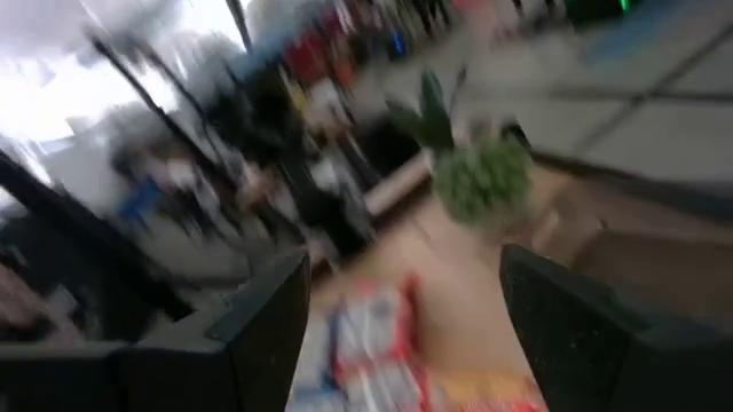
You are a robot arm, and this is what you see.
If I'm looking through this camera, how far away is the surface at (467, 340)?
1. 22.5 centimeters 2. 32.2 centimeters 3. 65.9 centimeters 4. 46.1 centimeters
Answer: 4. 46.1 centimeters
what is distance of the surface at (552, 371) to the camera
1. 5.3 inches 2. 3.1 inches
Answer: 2. 3.1 inches
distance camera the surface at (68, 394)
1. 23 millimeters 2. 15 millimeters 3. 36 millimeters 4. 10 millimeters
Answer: 3. 36 millimeters
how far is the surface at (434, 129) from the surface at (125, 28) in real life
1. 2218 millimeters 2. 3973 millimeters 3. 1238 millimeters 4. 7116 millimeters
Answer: 2. 3973 millimeters
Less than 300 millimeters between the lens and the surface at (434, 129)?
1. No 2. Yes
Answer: 1. No
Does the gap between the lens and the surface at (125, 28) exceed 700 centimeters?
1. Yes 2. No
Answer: 2. No
